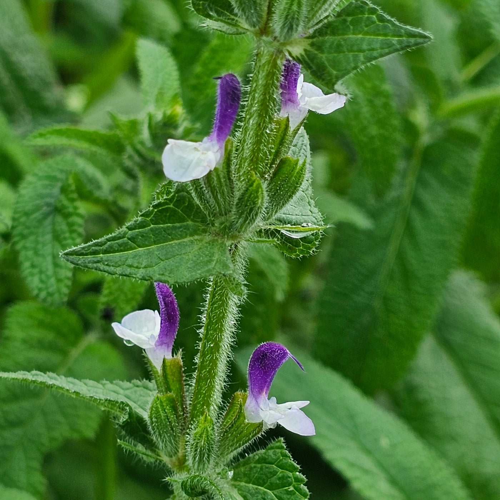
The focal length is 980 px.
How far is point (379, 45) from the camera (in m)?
0.121
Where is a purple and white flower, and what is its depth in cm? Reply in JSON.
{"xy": [210, 146], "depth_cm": 12.3}
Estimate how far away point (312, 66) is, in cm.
12.7
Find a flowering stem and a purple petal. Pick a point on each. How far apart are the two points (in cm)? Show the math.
Flowering stem: at (214, 349), depth: about 13.3 cm
Purple petal: at (167, 317), depth: about 13.6 cm
Difference across the image: about 0.8 cm
Depth difference = 13.6 - 13.3 = 0.3 cm
Total distance = sqrt(difference across the image^2 + depth difference^2) = sqrt(0.8^2 + 0.3^2) = 0.9 cm
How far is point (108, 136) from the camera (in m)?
0.170
